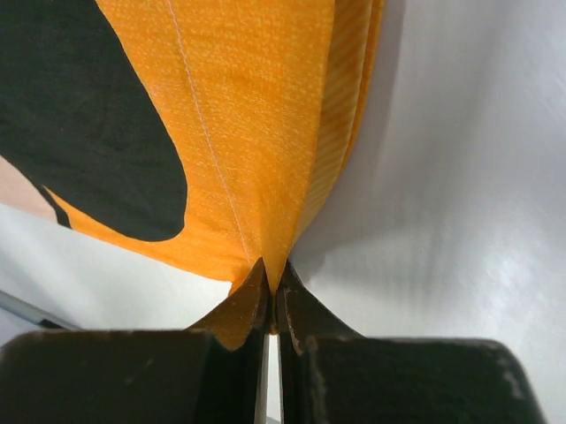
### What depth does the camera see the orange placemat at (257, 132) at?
I'd say 0.104 m.

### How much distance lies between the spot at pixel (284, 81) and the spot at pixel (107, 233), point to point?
~0.152 m

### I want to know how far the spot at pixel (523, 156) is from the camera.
Its depth is about 0.075 m.

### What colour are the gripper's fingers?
The gripper's fingers are black.

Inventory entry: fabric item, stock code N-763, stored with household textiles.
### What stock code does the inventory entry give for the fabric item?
N-763

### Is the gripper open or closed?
Closed, pinching the fabric

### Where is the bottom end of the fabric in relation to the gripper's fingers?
Between the two fingertips

